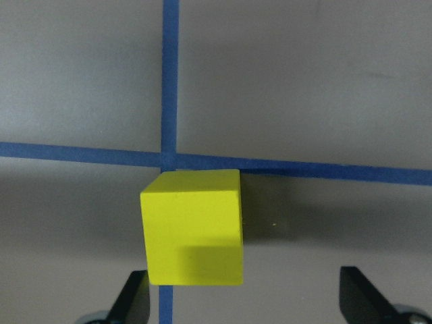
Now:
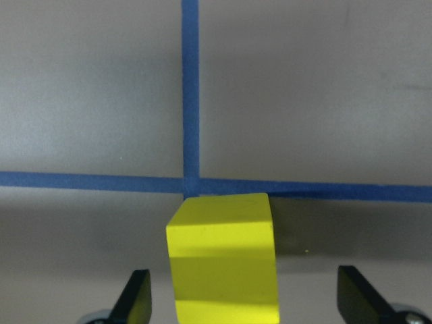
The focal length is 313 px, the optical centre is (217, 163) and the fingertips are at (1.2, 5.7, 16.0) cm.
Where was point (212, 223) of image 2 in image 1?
[183, 191]
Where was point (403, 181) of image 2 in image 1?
[364, 162]
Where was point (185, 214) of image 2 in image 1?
[160, 183]
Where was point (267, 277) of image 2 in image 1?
[232, 242]
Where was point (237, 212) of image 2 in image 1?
[208, 183]
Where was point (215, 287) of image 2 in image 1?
[184, 250]
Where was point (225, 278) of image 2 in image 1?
[193, 241]
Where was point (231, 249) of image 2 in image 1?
[200, 215]
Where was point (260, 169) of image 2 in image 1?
[233, 147]
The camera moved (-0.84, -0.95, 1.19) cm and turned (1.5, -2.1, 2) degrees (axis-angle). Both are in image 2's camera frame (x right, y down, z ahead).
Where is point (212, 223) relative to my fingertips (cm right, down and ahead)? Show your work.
In image 1: (183, 191)
Lens distortion: small
With the camera's turn undone = (183, 191) rotated by (-1.5, 2.1, -2) degrees = (196, 200)
Disparity in y = 200 − 223 = -23 px
Pixels from centre = 200 − 163 = 37 px
Depth = (focal length × move down − pixels from centre × move ahead) ÷ disparity = (313 × (-0.95) − 37 × 1.19) ÷ (-23) = (-297.35 − 44.03) ÷ (-23) = -341.38 ÷ (-23) = 14.8 cm
Right of the camera = (x − centre x) × depth ÷ focal length = (212 − 217) × 14.8 ÷ 313 = -0.2 cm
Down from the camera = (y − centre y) × depth ÷ focal length = (223 − 163) × 14.8 ÷ 313 = 2.8 cm
From the fingertips = (right, down, depth) − fingertips = (-0.2, 2.8, 14.8) − (1.2, 5.7, 16.0) = (-1.4, -2.9, -1.2) cm
Between the fingers? no
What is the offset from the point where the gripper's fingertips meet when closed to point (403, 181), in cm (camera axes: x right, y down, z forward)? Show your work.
In image 1: (364, 162)
Lens distortion: small
With the camera's turn undone = (364, 162) rotated by (-1.5, 2.1, -2) degrees = (378, 165)
Disparity in x = 378 − 403 = -25 px
Pixels from centre = 378 − 217 = 161 px
Depth = (focal length × move right − pixels from centre × move ahead) ÷ disparity = (313 × (-0.84) − 161 × 1.19) ÷ (-25) = (-262.92 − 191.59) ÷ (-25) = -454.51 ÷ (-25) = 18.2 cm
Right of the camera = (x − centre x) × depth ÷ focal length = (403 − 217) × 18.2 ÷ 313 = 10.8 cm
Down from the camera = (y − centre y) × depth ÷ focal length = (181 − 163) × 18.2 ÷ 313 = 1.0 cm
From the fingertips = (right, down, depth) − fingertips = (10.8, 1.0, 18.2) − (1.2, 5.7, 16.0) = (9.6, -4.7, 2.2) cm
Between the fingers? no
